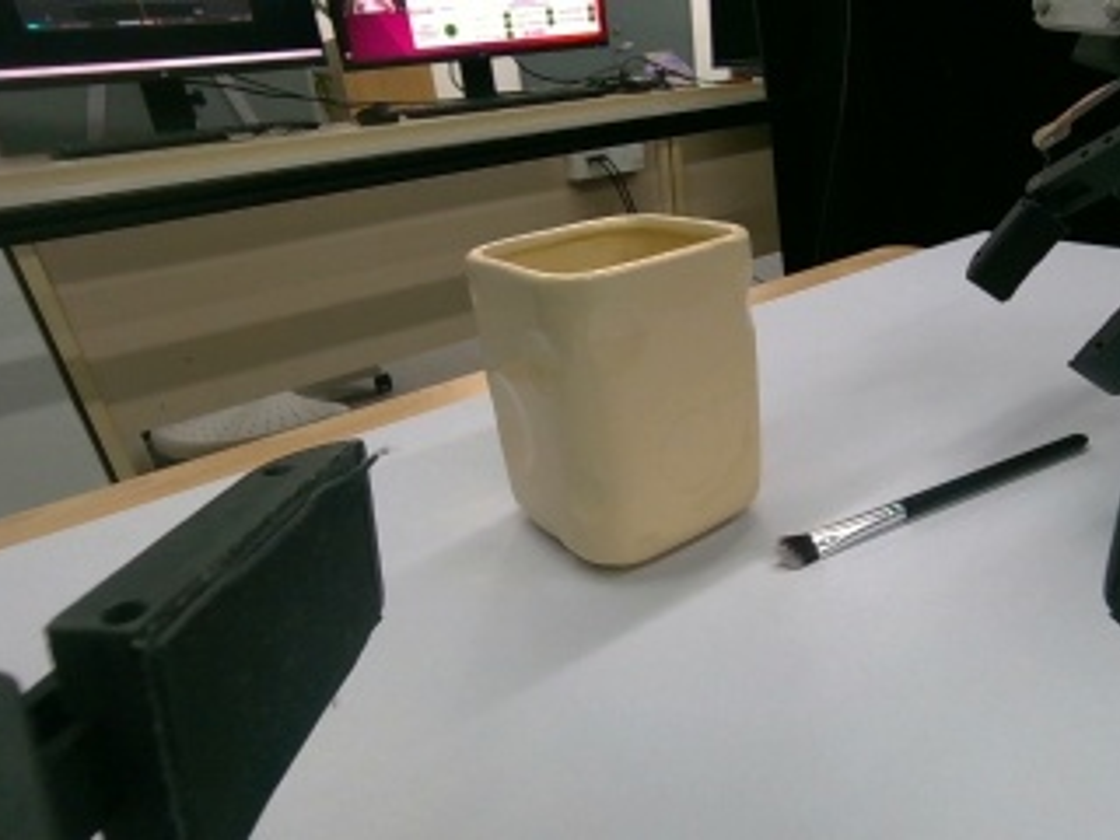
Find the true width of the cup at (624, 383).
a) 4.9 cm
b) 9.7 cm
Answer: b
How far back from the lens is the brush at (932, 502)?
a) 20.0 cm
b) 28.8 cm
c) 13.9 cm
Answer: b
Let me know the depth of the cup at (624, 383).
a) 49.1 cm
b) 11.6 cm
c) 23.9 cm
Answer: c
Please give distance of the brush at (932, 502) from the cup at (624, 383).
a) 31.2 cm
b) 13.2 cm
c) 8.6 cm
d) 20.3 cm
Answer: b
